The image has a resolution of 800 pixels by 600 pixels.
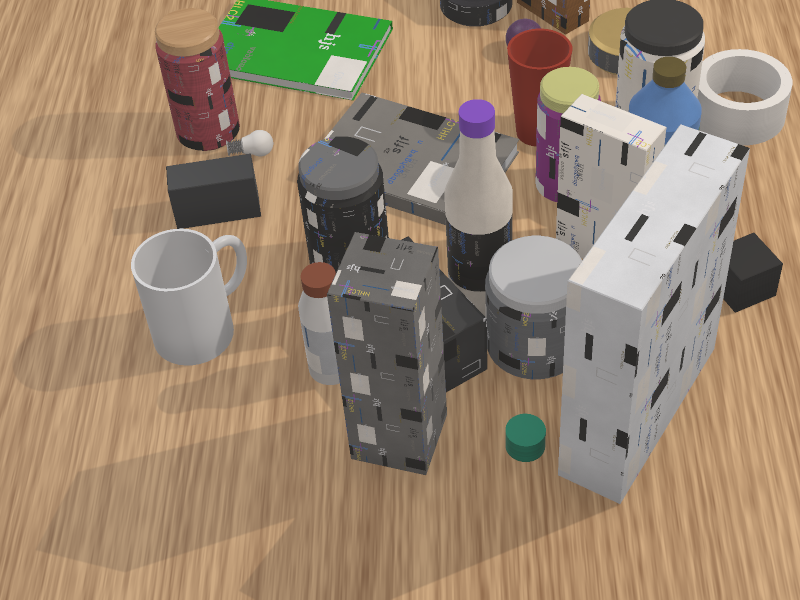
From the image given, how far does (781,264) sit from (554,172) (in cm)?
23.8

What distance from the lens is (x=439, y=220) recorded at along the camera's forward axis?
1.37 meters

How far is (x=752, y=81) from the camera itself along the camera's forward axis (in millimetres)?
1467

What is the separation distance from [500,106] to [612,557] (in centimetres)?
56.8

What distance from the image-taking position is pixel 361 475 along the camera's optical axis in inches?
46.44

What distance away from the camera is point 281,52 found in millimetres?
1554

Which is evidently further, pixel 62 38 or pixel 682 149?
pixel 62 38

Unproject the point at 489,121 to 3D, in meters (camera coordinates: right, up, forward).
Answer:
(0.074, 0.147, 1.130)

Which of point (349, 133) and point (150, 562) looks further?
point (349, 133)

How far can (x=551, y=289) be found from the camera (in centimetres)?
116.8

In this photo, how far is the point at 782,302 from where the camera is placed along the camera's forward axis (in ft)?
4.20

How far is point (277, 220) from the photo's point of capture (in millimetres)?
1393

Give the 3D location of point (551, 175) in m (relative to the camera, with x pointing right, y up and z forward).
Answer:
(0.150, 0.123, 1.355)

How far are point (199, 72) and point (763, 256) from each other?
583mm

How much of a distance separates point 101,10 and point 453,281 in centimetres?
64.9

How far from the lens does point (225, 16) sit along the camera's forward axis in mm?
1626

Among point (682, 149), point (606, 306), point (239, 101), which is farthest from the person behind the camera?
point (239, 101)
